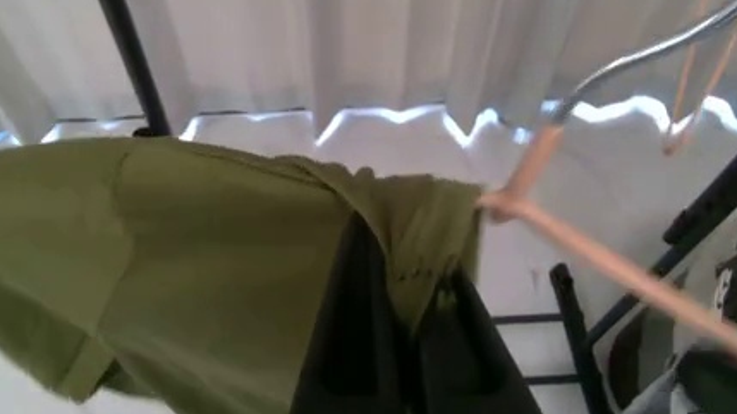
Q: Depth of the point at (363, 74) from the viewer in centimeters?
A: 149 cm.
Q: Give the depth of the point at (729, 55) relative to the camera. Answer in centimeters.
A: 142 cm.
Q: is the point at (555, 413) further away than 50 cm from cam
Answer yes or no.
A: Yes.
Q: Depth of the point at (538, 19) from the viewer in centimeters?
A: 131 cm.
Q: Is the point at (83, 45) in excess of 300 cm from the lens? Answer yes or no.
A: No.
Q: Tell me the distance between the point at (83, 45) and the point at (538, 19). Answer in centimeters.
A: 107 cm.
